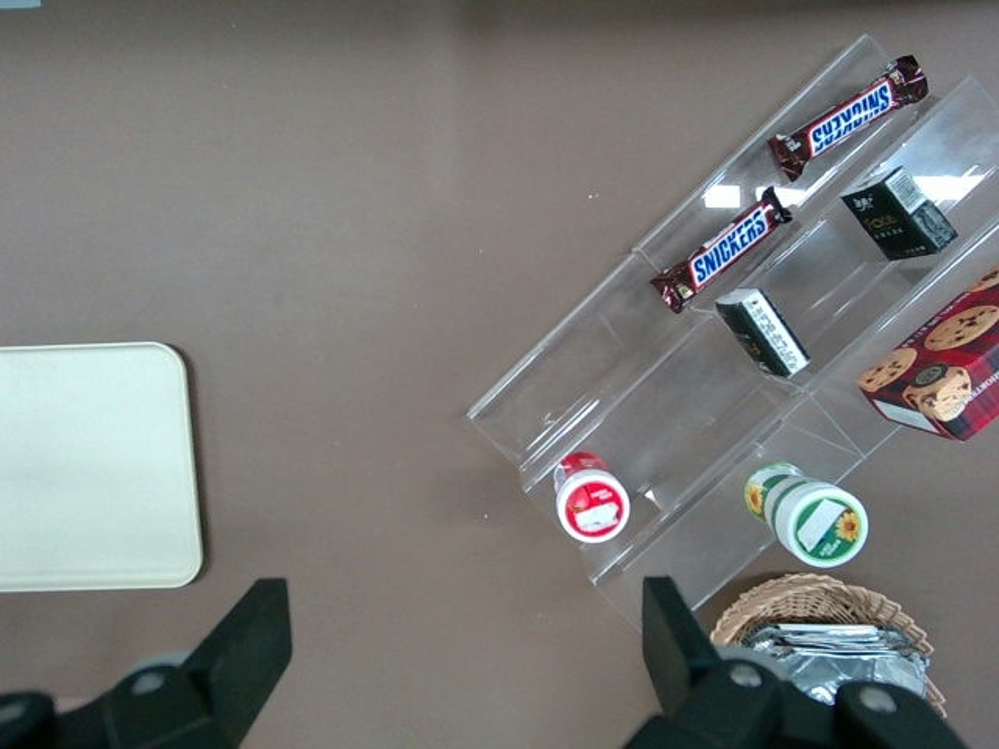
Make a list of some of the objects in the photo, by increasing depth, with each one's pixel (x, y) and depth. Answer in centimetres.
1. white green container: [820, 523]; 38.1 cm
2. white red container: [592, 506]; 42.6 cm
3. small black box: [759, 328]; 45.2 cm
4. chocolate candy bar: [682, 281]; 52.8 cm
5. clear acrylic organizer: [675, 409]; 61.6 cm
6. wicker basket: [790, 598]; 62.5 cm

